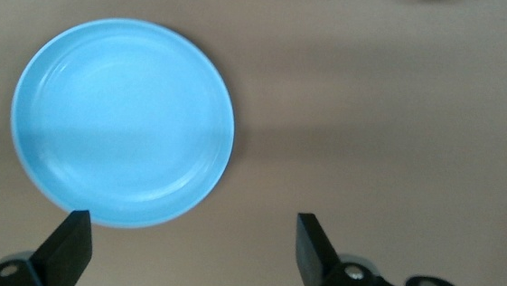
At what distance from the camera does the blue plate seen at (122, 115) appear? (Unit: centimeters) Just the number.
32.9
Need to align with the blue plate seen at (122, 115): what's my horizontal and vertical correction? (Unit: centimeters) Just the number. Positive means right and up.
-8.0, 2.0
